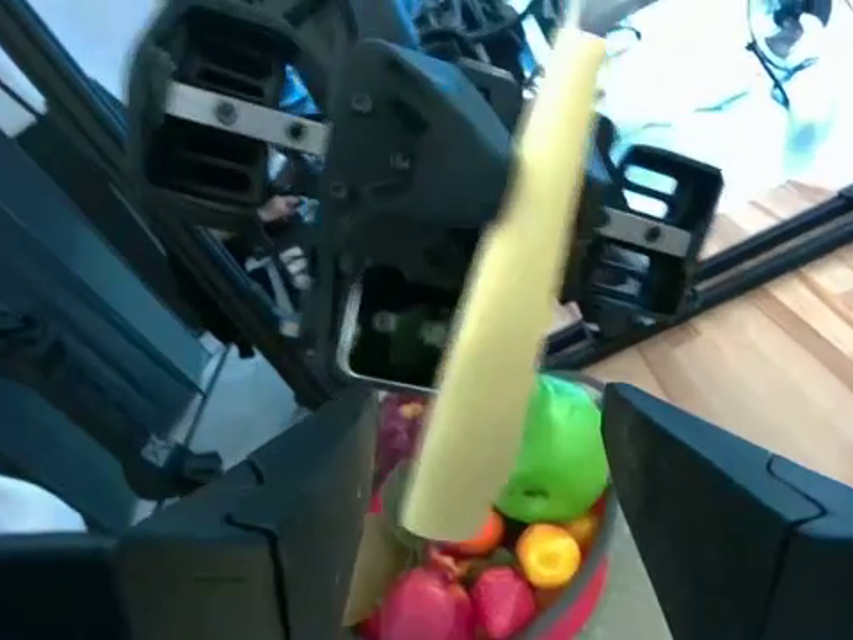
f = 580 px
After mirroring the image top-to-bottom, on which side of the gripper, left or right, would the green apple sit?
right
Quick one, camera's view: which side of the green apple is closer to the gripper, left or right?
left
